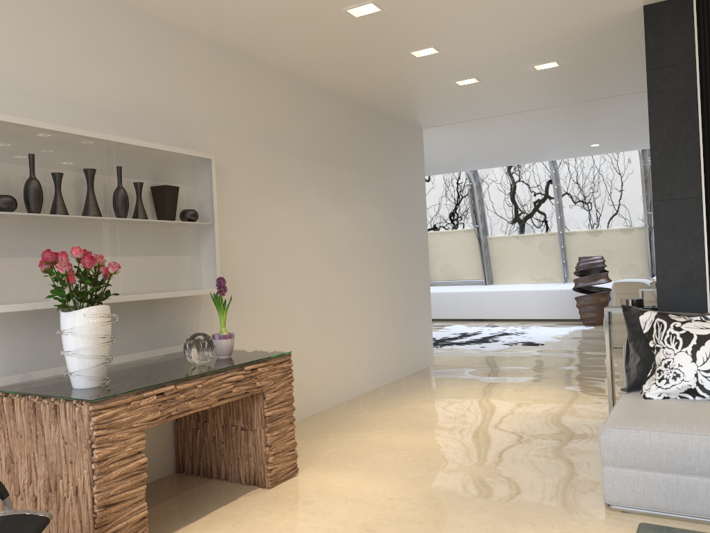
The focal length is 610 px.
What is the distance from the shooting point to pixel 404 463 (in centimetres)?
385

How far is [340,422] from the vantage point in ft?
16.2

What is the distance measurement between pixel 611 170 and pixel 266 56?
8.43 m

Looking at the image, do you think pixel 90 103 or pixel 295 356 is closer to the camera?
pixel 90 103

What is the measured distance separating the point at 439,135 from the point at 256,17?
4.38 m

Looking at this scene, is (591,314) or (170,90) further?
(591,314)

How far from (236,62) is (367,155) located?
2.02 metres

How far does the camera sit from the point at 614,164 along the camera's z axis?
11155mm

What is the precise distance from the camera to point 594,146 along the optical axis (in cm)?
939

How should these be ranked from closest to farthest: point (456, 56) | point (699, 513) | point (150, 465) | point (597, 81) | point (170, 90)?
point (699, 513) < point (150, 465) < point (170, 90) < point (456, 56) < point (597, 81)

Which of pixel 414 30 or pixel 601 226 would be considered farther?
pixel 601 226

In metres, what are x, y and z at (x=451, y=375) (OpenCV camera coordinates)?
(1.06, 1.20, 6.76)

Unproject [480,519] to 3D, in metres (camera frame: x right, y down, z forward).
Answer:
(0.61, 1.22, 2.97)

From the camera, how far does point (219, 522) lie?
10.1 feet

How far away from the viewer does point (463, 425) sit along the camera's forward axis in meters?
4.70

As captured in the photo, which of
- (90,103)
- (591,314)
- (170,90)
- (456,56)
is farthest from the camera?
(591,314)

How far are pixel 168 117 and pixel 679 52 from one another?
3.35m

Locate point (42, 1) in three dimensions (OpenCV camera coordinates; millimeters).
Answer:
(-1650, -1397, 3248)

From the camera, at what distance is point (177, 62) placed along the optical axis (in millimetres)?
4066

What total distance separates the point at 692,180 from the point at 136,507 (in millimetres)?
3771

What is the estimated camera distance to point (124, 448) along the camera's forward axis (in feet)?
8.73

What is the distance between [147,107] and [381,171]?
315 centimetres

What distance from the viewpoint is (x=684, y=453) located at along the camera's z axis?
2.81m
